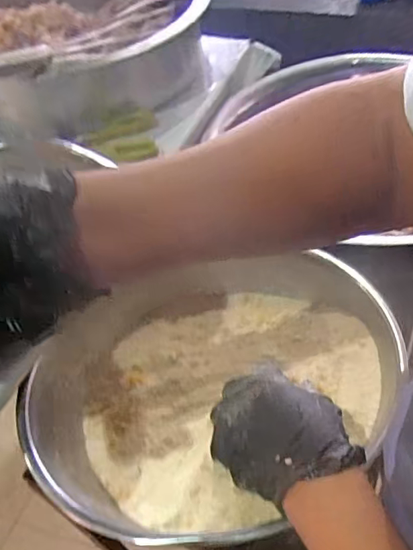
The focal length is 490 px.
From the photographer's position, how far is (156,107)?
68.7 cm

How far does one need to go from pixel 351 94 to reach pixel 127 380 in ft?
1.030

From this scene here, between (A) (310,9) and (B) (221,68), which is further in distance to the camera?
(A) (310,9)

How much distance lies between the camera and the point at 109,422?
46.3 centimetres

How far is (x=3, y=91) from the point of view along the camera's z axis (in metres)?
0.631

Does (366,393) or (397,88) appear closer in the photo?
(397,88)

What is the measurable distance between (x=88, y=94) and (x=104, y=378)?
34.7 centimetres

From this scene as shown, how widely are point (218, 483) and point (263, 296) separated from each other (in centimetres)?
22.7

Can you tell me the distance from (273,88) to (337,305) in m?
0.394

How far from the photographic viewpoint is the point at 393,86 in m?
0.309

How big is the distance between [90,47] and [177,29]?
4.16 inches

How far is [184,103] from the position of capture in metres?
0.707

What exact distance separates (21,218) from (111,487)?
0.801 ft

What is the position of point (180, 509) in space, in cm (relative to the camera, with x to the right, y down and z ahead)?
(-2.2, 18.9, 37.1)

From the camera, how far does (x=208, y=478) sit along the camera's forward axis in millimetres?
373

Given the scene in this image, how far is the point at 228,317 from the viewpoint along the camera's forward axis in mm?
528

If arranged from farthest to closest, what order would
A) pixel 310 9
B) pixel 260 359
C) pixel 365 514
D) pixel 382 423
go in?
1. pixel 310 9
2. pixel 260 359
3. pixel 382 423
4. pixel 365 514

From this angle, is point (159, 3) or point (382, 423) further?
point (159, 3)

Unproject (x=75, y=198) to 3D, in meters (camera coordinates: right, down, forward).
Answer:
(-0.067, -0.036, 0.290)

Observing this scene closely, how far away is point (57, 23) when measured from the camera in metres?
0.708

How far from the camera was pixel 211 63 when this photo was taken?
78.0 centimetres

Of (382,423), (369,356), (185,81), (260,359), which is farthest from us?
(185,81)

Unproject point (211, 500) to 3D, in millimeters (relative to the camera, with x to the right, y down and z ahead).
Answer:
(3, 178, 361)
